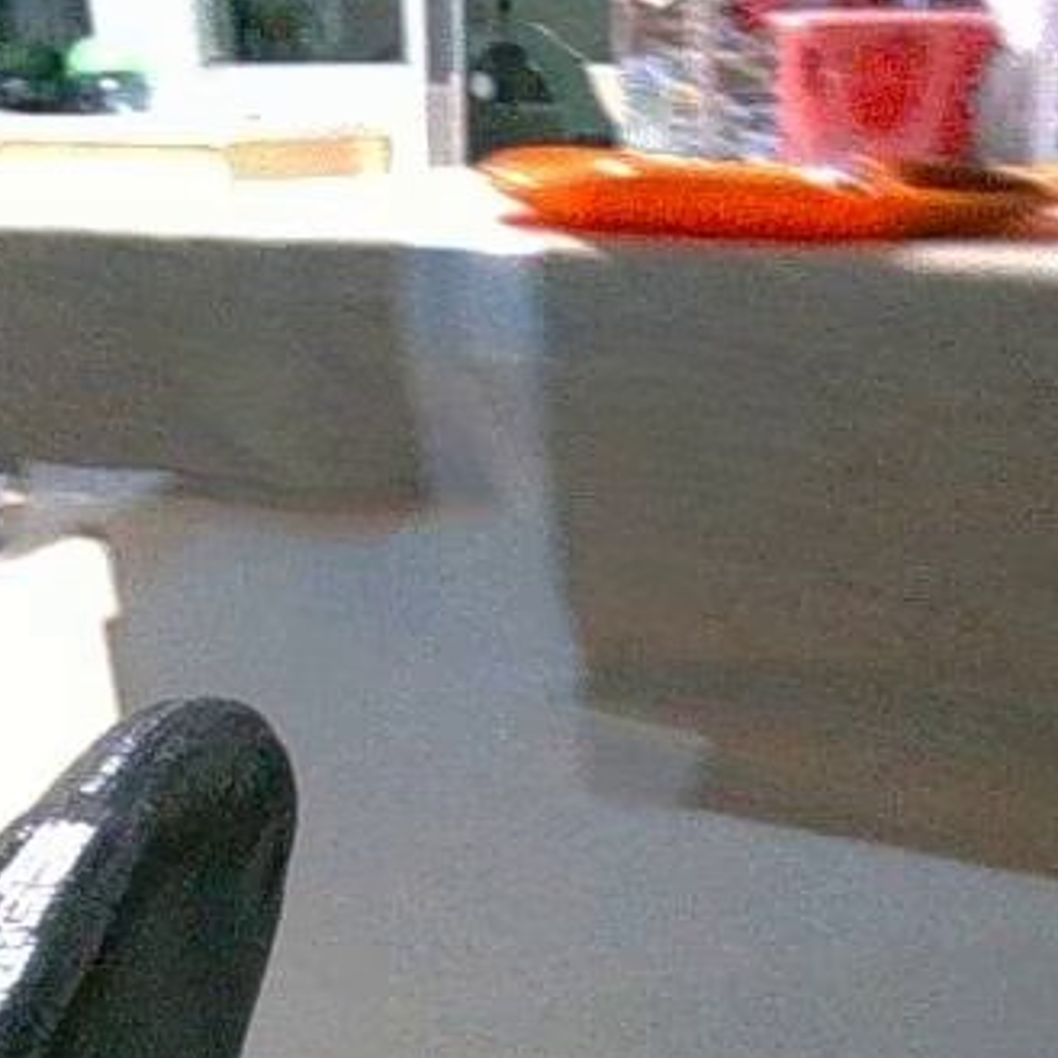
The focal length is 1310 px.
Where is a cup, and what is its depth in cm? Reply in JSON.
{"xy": [876, 78], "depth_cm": 65.3}
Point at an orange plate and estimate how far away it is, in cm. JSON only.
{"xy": [577, 188], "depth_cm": 40.8}
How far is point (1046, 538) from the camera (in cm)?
37.5
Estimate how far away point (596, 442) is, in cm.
40.8
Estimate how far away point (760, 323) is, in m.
0.380
